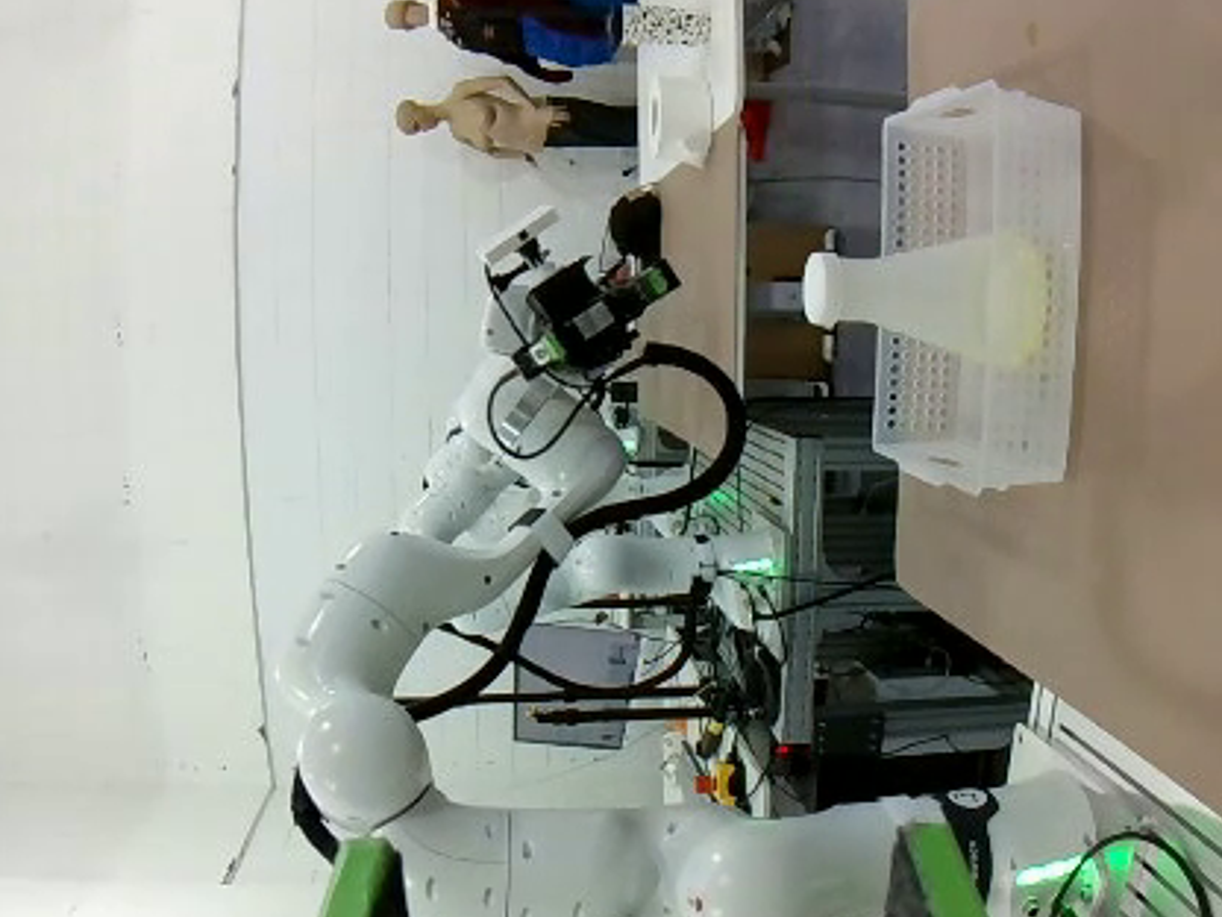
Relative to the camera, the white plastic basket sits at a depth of 77 cm.
